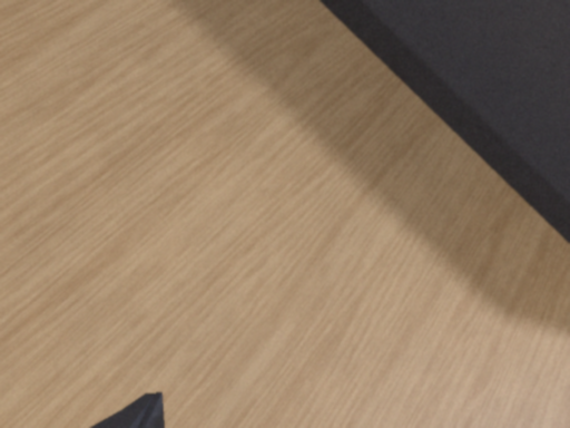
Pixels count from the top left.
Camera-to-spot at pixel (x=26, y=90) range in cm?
34.7
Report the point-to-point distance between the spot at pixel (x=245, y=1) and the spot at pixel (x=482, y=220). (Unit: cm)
26.4
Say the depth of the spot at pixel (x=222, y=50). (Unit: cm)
42.3
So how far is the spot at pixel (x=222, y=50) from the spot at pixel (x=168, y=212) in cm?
14.3
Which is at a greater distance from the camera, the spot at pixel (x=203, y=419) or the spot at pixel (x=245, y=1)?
spot at pixel (x=245, y=1)
